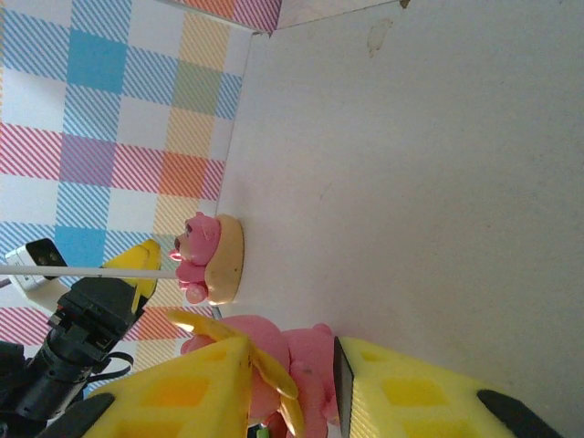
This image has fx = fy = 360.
[INFO] larger camera distance pixel column 118, row 320 or pixel column 543, row 101: pixel column 118, row 320
[INFO] range to pixel column 100, row 322: 33.6 centimeters
[INFO] pixel column 487, row 150 distance from viewpoint: 8.6 centimeters
